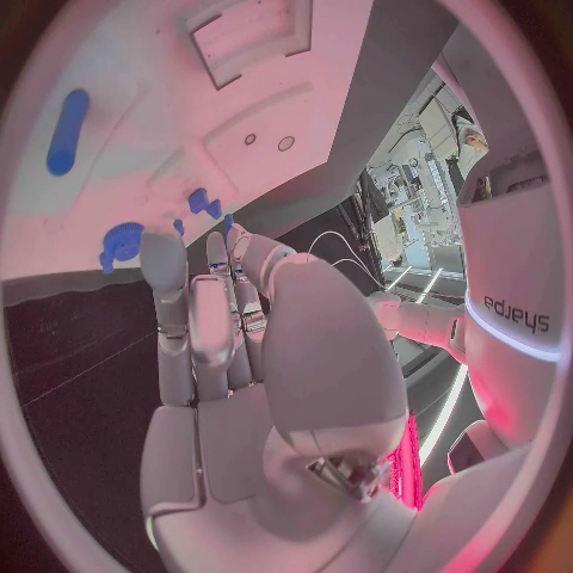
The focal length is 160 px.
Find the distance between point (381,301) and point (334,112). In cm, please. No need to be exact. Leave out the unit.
40

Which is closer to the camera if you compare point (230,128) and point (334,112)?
point (230,128)

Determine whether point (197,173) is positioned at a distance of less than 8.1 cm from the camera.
No

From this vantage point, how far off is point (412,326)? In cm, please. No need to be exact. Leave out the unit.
35

